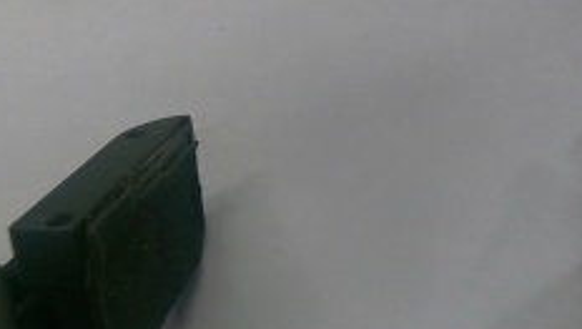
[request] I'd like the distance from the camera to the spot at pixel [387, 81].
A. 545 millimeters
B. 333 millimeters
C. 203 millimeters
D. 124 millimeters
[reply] D. 124 millimeters
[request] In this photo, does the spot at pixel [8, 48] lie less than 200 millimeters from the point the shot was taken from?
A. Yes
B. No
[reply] A. Yes
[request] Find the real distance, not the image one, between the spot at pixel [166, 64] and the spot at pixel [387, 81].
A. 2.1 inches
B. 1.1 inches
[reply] A. 2.1 inches
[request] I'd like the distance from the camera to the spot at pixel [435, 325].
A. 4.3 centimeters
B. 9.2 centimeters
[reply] B. 9.2 centimeters
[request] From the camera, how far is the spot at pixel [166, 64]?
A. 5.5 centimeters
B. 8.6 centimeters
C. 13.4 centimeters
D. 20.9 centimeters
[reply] C. 13.4 centimeters
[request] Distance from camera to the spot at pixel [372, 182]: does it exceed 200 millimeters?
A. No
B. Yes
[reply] A. No
